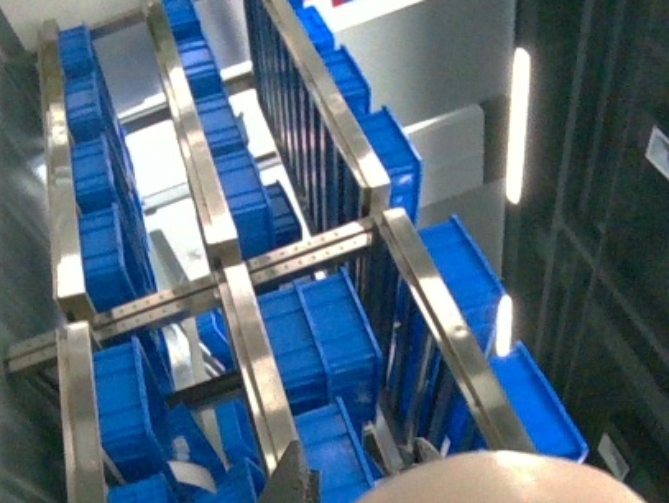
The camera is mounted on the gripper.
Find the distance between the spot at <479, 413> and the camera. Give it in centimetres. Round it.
169 centimetres
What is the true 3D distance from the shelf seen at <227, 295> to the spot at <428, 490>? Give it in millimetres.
2066 millimetres
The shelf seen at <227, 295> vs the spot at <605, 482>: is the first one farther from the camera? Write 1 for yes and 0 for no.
1
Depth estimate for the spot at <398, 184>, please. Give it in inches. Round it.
95 inches
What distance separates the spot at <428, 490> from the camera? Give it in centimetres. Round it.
8 centimetres
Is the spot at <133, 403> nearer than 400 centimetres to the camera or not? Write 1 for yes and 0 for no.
1
